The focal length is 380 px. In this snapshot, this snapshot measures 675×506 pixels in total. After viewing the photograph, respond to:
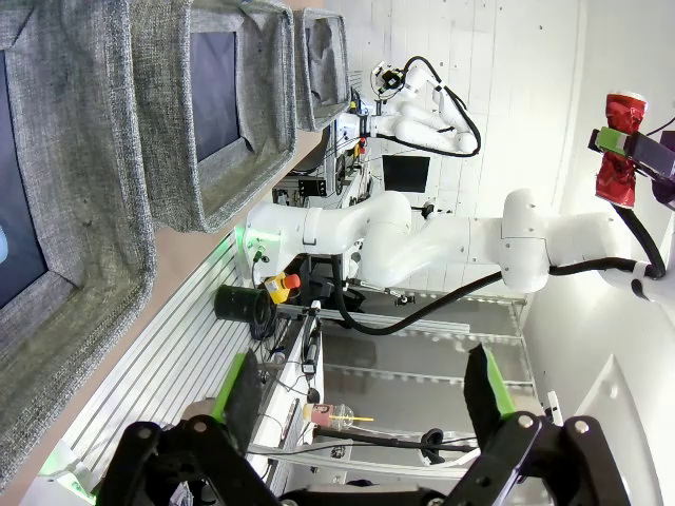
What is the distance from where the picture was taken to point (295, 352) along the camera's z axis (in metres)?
1.111

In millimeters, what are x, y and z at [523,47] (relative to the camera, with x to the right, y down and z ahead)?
(1578, -1836, 2701)

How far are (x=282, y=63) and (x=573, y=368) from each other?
9.808ft

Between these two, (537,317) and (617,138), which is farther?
(537,317)

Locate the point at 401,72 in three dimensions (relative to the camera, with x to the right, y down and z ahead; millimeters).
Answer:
(287, -907, 1687)

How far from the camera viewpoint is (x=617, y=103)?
0.301 metres

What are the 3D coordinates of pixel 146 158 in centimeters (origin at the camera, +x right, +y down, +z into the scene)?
(-16.8, -8.6, 28.9)

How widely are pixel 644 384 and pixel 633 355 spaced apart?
222 mm

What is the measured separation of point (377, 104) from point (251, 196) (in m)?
2.027

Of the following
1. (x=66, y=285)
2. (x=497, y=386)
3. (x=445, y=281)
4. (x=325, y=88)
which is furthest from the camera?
(x=445, y=281)

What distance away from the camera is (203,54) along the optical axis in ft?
1.252

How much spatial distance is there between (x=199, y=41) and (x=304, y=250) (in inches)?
23.84

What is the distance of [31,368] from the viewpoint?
0.169 m

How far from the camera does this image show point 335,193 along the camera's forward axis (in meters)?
2.030

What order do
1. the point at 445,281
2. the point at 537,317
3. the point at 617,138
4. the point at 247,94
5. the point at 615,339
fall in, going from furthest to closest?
the point at 445,281
the point at 537,317
the point at 615,339
the point at 247,94
the point at 617,138

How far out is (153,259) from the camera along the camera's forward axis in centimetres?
24.2

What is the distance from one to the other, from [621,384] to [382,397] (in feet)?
6.092

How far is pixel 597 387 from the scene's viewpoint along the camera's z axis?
2120 millimetres

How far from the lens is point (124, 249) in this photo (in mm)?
240

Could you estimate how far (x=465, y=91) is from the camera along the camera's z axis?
298.7 cm

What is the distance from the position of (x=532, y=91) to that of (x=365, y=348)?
2832 millimetres

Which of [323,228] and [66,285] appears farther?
[323,228]

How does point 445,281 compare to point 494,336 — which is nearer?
point 494,336
